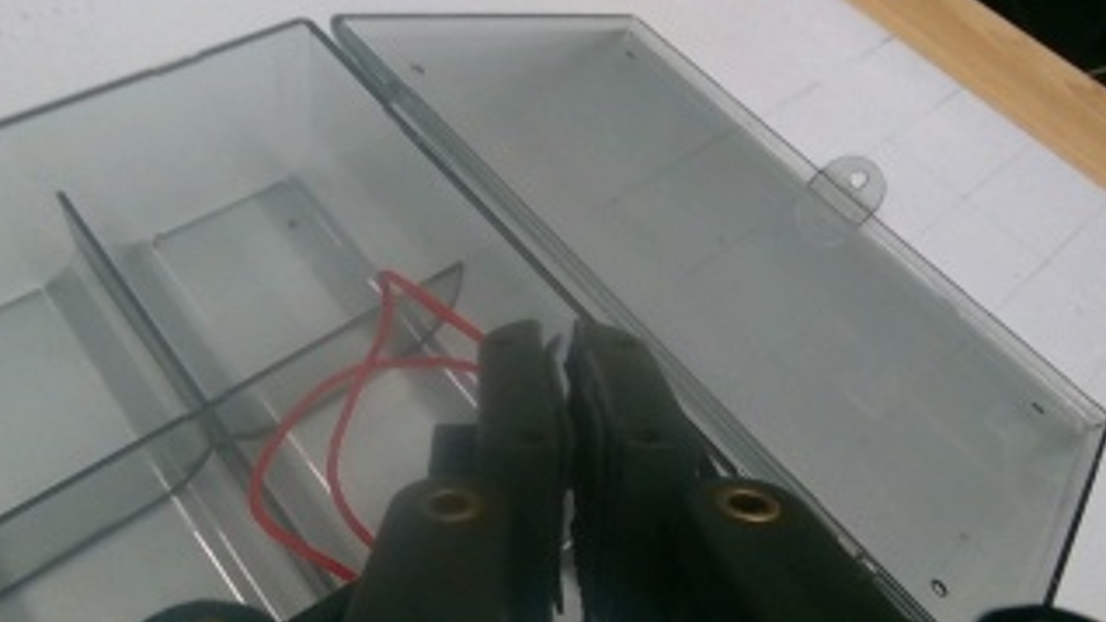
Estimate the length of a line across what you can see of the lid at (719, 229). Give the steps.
True span ≈ 21.5 cm
Opposite edges: (512, 19), (1056, 571)
Apparent span = √((1056 − 512)² + (571 − 19)²) = 775 px
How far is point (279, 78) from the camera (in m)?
0.17
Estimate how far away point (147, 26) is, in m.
0.22
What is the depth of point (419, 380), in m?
0.17
